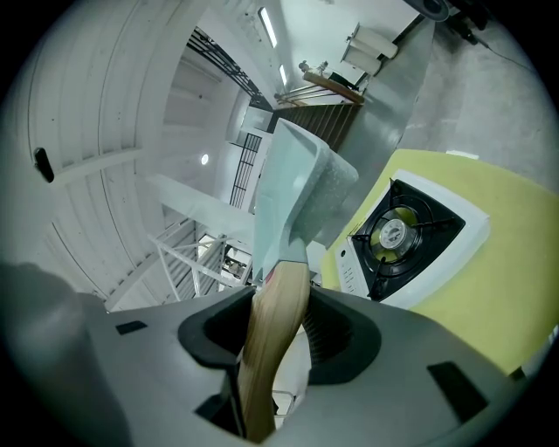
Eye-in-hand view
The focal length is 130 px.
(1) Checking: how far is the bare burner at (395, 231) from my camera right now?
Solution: about 9.1 inches
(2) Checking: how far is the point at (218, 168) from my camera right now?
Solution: about 262.7 inches
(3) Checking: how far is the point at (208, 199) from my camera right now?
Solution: about 52.0 inches
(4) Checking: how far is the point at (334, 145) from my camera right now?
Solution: about 91.6 inches
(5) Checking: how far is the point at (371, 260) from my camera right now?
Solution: about 10.3 inches
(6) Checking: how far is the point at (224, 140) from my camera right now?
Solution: about 241.2 inches
